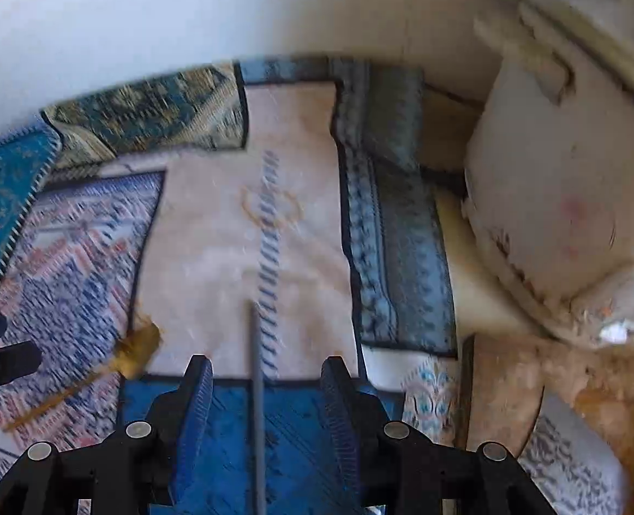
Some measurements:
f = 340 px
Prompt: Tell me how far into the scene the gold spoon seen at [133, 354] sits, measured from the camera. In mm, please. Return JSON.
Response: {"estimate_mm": 198}

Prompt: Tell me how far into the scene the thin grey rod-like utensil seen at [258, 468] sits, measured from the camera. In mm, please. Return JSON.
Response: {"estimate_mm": 179}

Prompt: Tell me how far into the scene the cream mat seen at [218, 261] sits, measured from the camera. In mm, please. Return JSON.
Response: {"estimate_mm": 250}

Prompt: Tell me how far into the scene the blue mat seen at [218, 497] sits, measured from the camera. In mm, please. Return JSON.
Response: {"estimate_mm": 168}

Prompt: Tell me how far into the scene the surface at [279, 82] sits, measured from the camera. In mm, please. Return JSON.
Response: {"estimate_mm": 299}

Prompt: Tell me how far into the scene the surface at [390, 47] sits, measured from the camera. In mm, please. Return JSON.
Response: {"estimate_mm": 274}

